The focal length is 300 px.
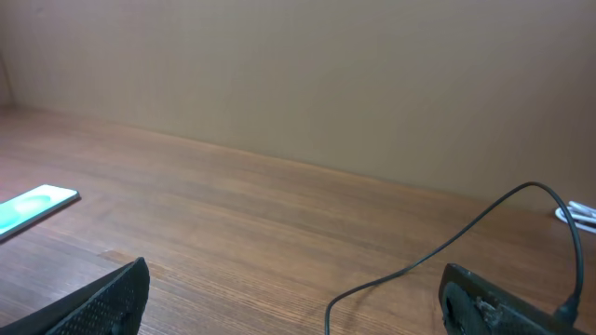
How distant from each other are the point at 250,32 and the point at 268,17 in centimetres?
4.5

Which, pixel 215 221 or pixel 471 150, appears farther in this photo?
pixel 471 150

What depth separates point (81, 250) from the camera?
0.354 meters

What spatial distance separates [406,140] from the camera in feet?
1.900

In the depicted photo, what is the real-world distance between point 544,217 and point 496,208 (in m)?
0.079

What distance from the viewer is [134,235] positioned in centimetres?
38.7

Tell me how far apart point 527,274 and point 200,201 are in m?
0.467

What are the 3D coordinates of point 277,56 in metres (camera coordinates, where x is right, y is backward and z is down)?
(-0.035, -0.587, -0.215)

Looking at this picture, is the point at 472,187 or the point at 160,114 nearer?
the point at 472,187

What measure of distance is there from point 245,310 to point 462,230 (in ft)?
1.163

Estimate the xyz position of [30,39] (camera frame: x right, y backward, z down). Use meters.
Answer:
(-0.661, -0.748, -0.318)

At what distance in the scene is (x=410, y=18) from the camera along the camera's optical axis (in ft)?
1.635

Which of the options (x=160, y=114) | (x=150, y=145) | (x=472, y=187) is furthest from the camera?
(x=160, y=114)

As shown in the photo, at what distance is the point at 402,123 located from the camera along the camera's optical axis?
56.9cm

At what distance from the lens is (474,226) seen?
48.5 cm

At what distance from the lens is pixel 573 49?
45.4cm

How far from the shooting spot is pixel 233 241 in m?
0.396
